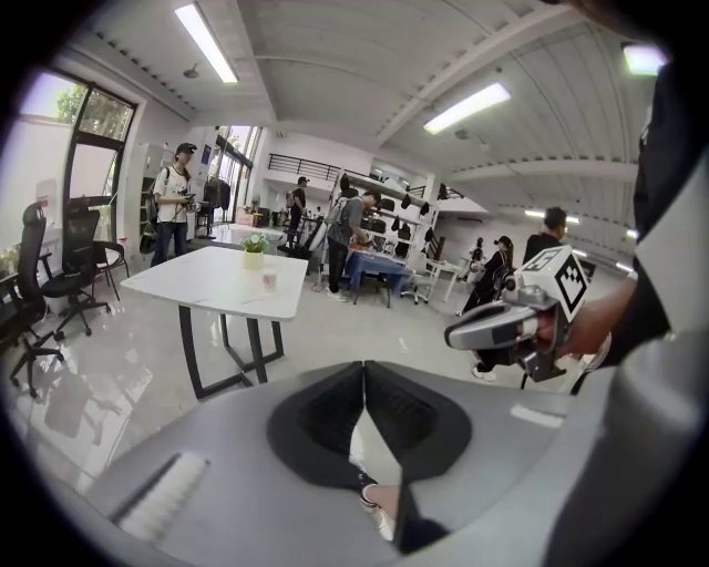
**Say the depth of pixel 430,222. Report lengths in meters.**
~3.144 m.

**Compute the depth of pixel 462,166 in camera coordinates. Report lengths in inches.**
~106.9 in.

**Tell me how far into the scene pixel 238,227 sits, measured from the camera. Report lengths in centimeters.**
~477.0 cm.

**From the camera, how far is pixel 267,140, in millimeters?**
~5288 mm.

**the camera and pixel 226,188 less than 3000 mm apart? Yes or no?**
No.

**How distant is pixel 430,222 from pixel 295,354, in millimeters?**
~3313 mm.

